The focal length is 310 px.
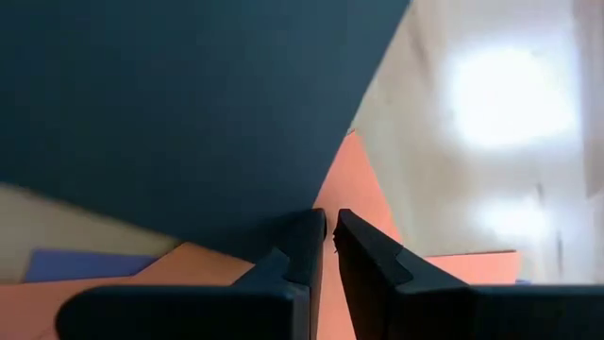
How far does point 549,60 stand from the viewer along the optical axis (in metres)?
0.15

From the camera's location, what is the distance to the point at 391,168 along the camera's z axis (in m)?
0.12

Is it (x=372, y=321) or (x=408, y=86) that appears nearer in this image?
(x=372, y=321)

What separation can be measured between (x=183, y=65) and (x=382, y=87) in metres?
0.07

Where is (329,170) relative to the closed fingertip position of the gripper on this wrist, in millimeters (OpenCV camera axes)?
(0, -19, 0)

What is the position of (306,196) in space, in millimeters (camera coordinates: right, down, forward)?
(2, 9, 108)

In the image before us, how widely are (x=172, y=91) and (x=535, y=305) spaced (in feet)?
0.29

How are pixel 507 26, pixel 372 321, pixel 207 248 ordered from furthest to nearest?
pixel 507 26 → pixel 207 248 → pixel 372 321

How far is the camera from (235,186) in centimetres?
9.8

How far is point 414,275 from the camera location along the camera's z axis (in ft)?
0.20

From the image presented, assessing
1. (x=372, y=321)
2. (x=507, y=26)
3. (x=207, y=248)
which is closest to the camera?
(x=372, y=321)

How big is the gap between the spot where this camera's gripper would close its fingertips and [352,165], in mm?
22

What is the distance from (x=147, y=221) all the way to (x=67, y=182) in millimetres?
22

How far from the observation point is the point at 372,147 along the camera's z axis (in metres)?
0.11

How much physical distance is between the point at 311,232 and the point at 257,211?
26 millimetres

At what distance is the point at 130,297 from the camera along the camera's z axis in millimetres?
33

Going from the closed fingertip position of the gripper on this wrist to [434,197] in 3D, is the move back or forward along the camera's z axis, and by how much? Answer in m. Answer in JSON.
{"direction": "forward", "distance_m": 0.022}

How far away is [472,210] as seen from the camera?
0.14 m

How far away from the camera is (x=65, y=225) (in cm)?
7.9

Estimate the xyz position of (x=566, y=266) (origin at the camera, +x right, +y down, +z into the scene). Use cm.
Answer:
(16.5, 6.0, 18.8)

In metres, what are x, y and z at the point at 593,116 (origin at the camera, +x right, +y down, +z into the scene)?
(0.164, -0.030, 0.170)

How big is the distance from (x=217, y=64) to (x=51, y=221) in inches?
2.38

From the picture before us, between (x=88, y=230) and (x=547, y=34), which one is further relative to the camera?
(x=547, y=34)

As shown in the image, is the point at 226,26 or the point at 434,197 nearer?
the point at 226,26

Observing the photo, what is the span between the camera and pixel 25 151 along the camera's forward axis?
0.245 ft

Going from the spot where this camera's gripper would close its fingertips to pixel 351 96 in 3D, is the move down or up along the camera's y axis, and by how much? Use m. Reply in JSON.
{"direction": "up", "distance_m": 0.044}
